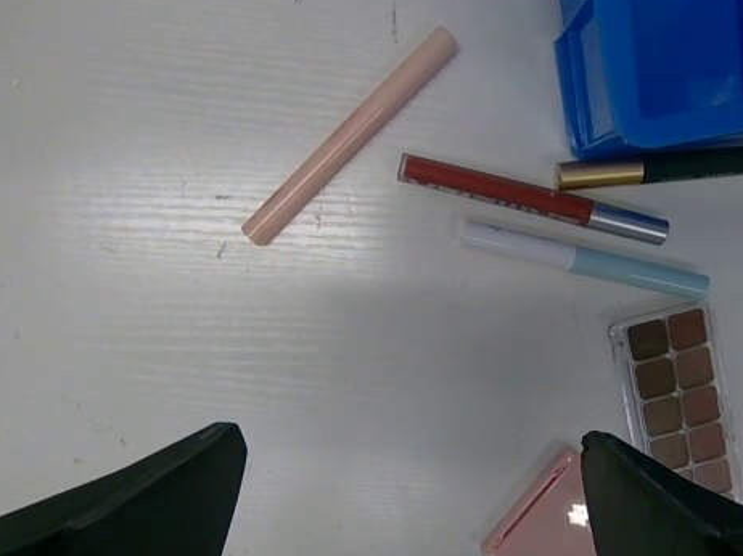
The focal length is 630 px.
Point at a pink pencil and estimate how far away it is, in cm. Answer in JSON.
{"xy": [428, 58], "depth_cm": 28.6}
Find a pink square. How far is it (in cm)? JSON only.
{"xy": [542, 545], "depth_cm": 33.7}
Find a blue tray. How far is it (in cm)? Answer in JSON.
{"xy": [668, 60], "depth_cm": 29.3}
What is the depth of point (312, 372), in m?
0.317
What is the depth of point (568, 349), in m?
0.321
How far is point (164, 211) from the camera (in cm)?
29.8
